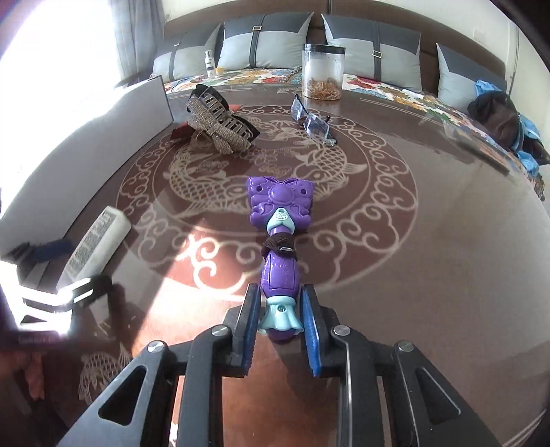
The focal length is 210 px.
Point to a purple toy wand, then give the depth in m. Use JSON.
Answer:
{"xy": [280, 206], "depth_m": 0.145}

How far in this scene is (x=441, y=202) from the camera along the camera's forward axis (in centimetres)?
17.6

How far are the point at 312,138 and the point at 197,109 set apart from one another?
0.142 meters

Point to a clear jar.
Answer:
(323,72)

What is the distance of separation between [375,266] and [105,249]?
0.222 metres

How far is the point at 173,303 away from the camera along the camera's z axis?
12.7cm

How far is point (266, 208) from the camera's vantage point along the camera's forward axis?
0.145 meters

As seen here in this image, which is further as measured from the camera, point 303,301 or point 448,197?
point 448,197

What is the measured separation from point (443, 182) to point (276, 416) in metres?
0.284

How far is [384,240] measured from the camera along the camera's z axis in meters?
0.151

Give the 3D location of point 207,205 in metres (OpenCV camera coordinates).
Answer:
(-0.063, -0.027, 0.179)

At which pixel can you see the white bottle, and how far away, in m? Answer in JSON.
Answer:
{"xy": [98, 241], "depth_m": 0.140}

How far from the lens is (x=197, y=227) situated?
0.542 feet

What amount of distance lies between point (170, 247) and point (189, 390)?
13.1 cm

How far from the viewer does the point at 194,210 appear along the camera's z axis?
0.177m

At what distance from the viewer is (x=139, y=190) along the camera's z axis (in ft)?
0.662

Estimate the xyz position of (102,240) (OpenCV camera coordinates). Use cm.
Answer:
(-15.8, 0.3, 14.1)

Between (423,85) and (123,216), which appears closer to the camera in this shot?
(123,216)

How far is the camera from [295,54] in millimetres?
820

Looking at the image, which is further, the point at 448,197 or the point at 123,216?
the point at 448,197
